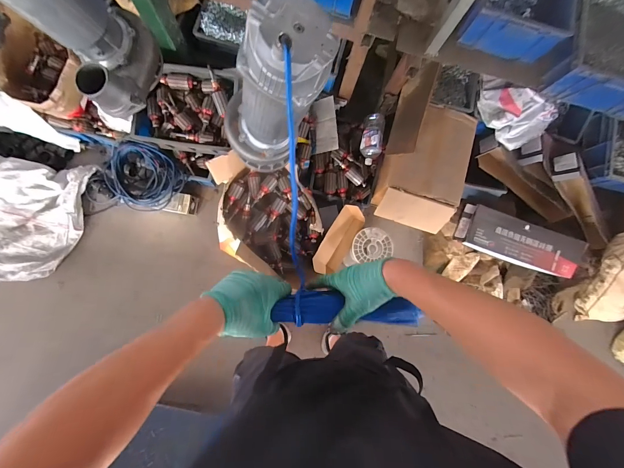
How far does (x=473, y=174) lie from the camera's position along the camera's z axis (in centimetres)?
131.9

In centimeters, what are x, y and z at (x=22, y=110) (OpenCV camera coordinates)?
(-127.3, -54.4, 124.8)

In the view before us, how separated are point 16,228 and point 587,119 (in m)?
2.741

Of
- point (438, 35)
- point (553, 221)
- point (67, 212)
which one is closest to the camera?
point (438, 35)

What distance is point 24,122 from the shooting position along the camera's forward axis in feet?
4.155

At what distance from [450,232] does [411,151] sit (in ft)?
1.637

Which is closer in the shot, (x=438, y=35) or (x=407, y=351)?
(x=438, y=35)

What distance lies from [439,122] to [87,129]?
1.525 meters

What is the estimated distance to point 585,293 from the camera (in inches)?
58.77

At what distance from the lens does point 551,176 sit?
132.9 centimetres

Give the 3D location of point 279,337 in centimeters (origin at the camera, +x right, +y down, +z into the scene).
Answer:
(-14.3, 44.8, 123.0)

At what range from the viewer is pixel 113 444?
0.938 feet

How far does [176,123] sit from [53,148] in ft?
2.361

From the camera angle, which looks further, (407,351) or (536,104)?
(407,351)

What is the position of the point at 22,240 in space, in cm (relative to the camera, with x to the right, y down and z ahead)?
(-126.7, 3.0, 124.1)

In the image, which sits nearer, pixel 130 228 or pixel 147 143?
pixel 147 143

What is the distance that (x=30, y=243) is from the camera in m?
1.243

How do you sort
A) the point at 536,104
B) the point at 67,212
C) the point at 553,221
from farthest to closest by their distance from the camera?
1. the point at 553,221
2. the point at 67,212
3. the point at 536,104

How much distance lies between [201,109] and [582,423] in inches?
50.79

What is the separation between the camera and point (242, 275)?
45.0cm

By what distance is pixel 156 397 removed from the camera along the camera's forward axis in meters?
0.321

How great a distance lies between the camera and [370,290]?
0.417 m

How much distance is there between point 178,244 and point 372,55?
1.455 metres
